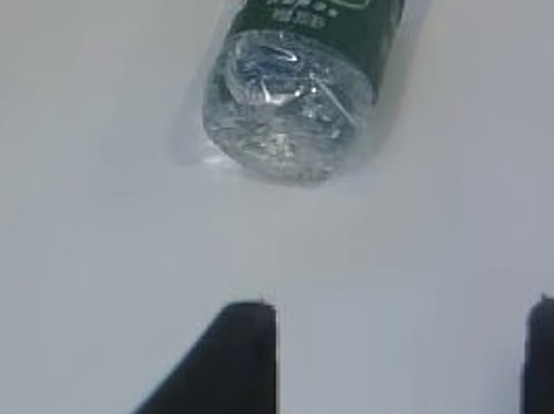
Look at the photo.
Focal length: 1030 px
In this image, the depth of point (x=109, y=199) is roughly 16 inches.
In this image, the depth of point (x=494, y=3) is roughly 17 inches.
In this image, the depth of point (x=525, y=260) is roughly 14 inches.
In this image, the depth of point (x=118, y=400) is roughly 15 inches.
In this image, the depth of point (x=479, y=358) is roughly 14 inches.
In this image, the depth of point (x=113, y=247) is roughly 16 inches.
